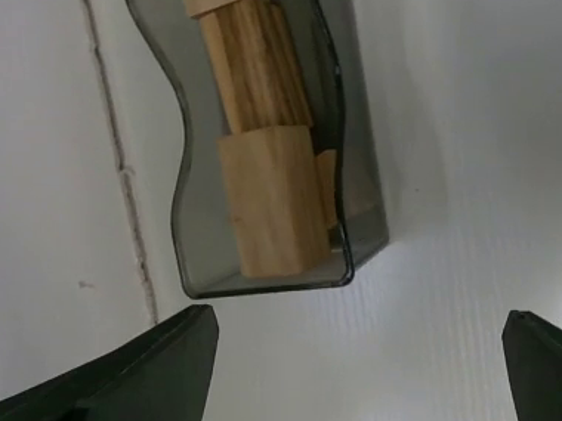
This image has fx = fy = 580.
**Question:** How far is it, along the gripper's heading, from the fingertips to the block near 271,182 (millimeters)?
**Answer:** 89

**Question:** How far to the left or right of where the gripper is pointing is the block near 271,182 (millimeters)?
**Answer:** left: 34

